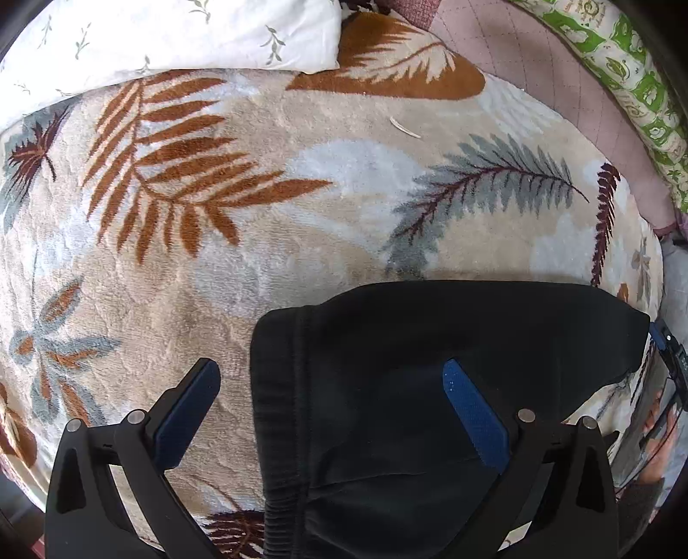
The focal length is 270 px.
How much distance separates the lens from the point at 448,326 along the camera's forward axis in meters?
0.127

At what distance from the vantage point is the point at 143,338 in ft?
0.385

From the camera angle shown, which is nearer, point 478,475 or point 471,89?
point 478,475

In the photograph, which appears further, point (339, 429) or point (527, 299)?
point (527, 299)

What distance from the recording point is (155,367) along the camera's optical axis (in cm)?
11.8

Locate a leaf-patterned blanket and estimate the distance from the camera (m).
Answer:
[257,214], 0.129 m

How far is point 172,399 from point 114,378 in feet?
0.287

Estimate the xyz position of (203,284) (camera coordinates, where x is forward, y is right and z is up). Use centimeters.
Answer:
(12.4, -6.5, -0.1)

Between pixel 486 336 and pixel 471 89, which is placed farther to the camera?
pixel 471 89

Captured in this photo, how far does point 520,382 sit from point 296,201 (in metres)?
0.179

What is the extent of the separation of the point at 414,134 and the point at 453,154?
0.097ft

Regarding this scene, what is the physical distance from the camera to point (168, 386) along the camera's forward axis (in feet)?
0.388

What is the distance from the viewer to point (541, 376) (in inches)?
5.37

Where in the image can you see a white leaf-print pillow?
(171,34)

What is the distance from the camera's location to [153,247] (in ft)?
0.392

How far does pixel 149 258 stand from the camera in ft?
0.391

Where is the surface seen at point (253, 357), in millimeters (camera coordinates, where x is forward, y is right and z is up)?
(115, -36, -35)

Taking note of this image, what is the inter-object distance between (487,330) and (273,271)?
0.122 metres

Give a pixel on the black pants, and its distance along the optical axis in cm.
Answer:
(430, 387), 12.5 cm

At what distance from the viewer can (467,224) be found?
0.146 meters
